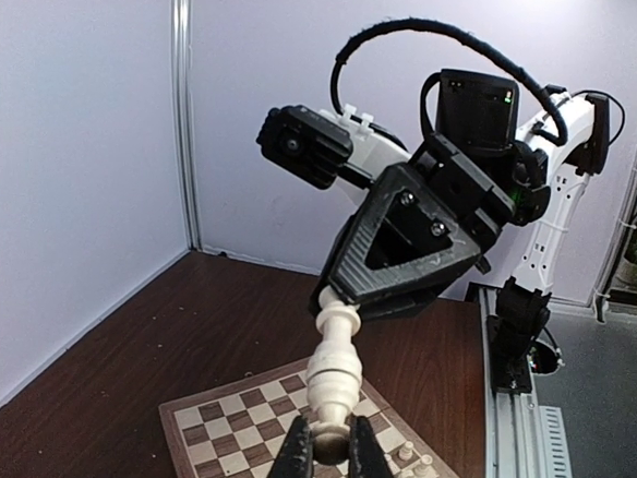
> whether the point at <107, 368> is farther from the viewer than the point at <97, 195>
no
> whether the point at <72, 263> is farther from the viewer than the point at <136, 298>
no
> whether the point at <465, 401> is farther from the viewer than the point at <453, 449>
yes
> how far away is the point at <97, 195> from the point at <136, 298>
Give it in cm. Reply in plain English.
Approximately 22.9 cm.
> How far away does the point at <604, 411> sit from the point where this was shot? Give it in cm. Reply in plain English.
It's about 41.8 cm away.
